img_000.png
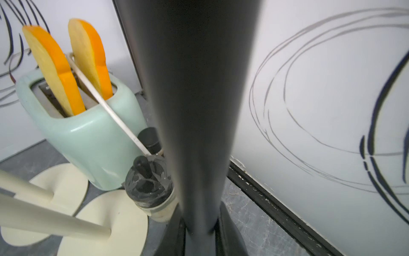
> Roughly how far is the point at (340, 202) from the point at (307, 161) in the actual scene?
6.9cm
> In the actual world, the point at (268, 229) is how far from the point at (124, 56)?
53.9cm
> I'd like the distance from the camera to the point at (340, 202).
20.3cm
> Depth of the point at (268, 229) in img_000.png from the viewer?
24.3cm
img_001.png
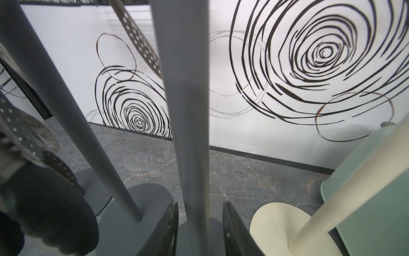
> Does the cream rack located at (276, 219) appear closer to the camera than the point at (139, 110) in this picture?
yes
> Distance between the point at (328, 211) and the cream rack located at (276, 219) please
13.0cm
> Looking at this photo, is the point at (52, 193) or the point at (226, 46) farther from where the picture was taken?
the point at (226, 46)
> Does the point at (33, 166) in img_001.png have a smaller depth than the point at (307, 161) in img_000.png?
yes
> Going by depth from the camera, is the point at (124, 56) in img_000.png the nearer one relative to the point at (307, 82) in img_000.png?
no
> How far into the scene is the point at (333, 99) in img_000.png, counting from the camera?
15.0cm
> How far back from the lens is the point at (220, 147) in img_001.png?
44.2cm
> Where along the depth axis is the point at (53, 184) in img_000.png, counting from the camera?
29.7cm
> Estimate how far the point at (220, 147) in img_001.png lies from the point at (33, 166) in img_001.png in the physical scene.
39.1cm
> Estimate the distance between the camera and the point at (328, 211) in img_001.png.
15.6cm
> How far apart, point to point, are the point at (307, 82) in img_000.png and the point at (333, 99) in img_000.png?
3.0cm
